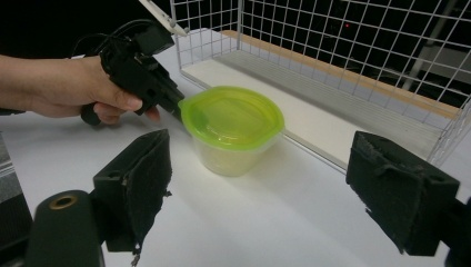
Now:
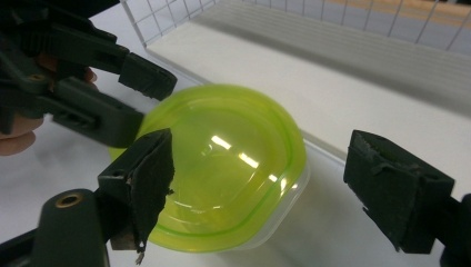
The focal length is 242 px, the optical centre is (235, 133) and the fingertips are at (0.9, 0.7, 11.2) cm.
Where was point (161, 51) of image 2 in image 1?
[191, 72]
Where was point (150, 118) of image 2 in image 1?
[190, 100]
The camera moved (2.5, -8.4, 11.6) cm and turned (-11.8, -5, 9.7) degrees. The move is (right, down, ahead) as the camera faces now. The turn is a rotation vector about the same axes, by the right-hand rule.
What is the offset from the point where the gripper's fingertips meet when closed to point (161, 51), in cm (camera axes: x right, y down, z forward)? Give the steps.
Same point in image 1: (191, 72)
Lens distortion: small
Corrected for the turn = (191, 72) rotated by (11.8, 5, -9.7) degrees = (196, 24)
Disparity in x = 196 - 161 = 35 px
Pixels from centre = 196 - 235 = -39 px
Depth = (focal length * move right - pixels from centre * move ahead) / disparity = (242 * 2.5 - (-39) * 11.6) / 35 = (605 - (-452.4)) / 35 = 1057.4 / 35 = 30.2 cm
Right of the camera = (x - centre x) * depth / focal length = (161 - 235) * 30.2 / 242 = -9.2 cm
Down from the camera = (y - centre y) * depth / focal length = (51 - 133) * 30.2 / 242 = -10.2 cm
From the fingertips = (right, down, depth) - fingertips = (-9.2, -10.2, 30.2) - (0.9, 0.7, 11.2) = (-10.1, -10.9, 19.0) cm
Between the fingers? no
